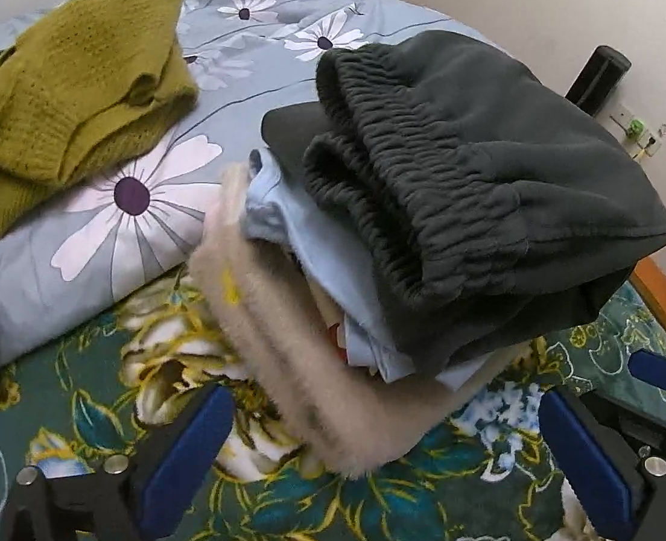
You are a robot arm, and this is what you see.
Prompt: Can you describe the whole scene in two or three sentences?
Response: A pile of folded clothes, topped by a dark grey item with a gathered elastic band, rests on a green floral blanket. To the left, a mustard-green knitted garment lies on pale blue-grey bedding printed with large daisy-like flowers. Two gripper fingers with blue pads reach in from the bottom, and a black cylindrical object and a wall socket are visible in the upper right.

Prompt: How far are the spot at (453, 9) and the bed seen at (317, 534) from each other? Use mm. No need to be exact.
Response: ~2359 mm

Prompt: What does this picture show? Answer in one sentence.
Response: A stack of folded clothes sits on a bed with floral bedding, with a gripper's two fingers visible at the bottom of the view.

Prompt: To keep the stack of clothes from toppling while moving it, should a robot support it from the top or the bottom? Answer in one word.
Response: Bottom

